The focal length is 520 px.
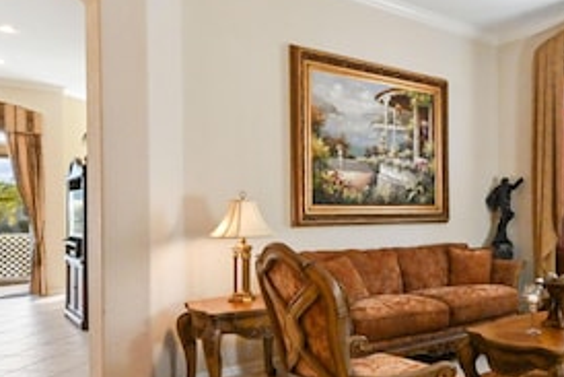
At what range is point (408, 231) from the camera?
4.97 meters

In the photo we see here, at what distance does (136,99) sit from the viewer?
3.54 metres

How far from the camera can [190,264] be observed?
13.0 ft

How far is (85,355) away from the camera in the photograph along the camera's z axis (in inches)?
196

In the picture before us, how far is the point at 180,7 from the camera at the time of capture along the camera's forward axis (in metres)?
3.95

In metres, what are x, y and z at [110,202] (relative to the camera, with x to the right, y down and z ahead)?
(-0.95, 0.10, 3.45)

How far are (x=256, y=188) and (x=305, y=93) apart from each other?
35.3 inches

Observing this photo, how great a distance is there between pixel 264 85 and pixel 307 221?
115 centimetres

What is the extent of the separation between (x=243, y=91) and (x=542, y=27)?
10.4 ft

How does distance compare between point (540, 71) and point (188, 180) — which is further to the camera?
point (540, 71)

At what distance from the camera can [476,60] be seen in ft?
17.9

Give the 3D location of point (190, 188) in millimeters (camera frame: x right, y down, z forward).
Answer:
(-582, 12, 3962)

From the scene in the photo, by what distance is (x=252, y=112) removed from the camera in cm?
425

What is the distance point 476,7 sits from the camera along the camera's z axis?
190 inches

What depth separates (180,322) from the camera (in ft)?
11.7

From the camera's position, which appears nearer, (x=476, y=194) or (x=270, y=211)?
(x=270, y=211)

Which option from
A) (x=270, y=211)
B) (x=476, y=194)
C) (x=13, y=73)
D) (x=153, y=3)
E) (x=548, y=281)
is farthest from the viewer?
(x=13, y=73)

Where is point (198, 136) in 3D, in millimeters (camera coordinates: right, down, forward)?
(-530, -357, 4012)

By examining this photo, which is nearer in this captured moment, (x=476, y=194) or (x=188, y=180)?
(x=188, y=180)

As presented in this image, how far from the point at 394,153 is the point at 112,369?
290 centimetres

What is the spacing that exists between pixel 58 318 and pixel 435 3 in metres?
5.51

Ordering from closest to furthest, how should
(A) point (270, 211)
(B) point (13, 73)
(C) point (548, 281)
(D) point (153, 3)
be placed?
(C) point (548, 281), (D) point (153, 3), (A) point (270, 211), (B) point (13, 73)

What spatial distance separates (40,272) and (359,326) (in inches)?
252
